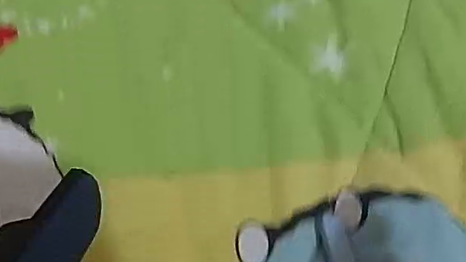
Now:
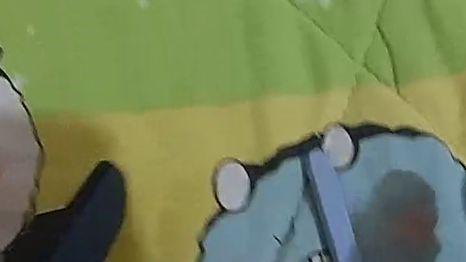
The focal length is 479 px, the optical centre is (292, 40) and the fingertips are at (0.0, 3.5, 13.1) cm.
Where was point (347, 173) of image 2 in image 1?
[357, 234]
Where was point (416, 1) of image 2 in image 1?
[420, 72]
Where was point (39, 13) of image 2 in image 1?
[68, 80]
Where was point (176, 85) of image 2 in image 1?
[200, 152]
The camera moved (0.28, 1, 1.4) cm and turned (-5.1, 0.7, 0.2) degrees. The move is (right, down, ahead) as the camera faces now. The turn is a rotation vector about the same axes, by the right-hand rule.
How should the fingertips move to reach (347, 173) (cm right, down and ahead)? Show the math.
In image 1: (357, 234)
Lens distortion: too large to triangulate
Depth ~ 13.3 cm
Right of the camera = (x - centre x) * depth / focal length = (347 - 292) * 13.3 / 479 = 1.5 cm
Down from the camera = (y - centre y) * depth / focal length = (173 - 40) * 13.3 / 479 = 3.7 cm
Offset = (right, down, depth) - fingertips = (1.5, 3.7, 13.3) - (0.0, 3.5, 13.1) = (1.5, 0.2, 0.2) cm
If I closed now, would that point be between the fingertips? yes
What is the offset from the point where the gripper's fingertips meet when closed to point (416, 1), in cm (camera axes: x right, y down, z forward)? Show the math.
In image 1: (420, 72)
Lens distortion: small
With the camera's turn undone = (420, 72) rotated by (5.1, -0.7, -0.2) degrees = (414, 29)
Disparity in y = 29 - 1 = 28 px
Pixels from centre = 29 - 40 = -11 px
Depth = (focal length * move down - pixels from centre * move ahead) / disparity = (479 * 1 - (-11) * 1.4) / 28 = (479 - (-15.4)) / 28 = 494.4 / 28 = 17.7 cm
Right of the camera = (x - centre x) * depth / focal length = (416 - 292) * 17.7 / 479 = 4.6 cm
Down from the camera = (y - centre y) * depth / focal length = (1 - 40) * 17.7 / 479 = -1.4 cm
Offset = (right, down, depth) - fingertips = (4.6, -1.4, 17.7) - (0.0, 3.5, 13.1) = (4.6, -4.9, 4.6) cm
If I closed now, would that point be between the fingertips? no
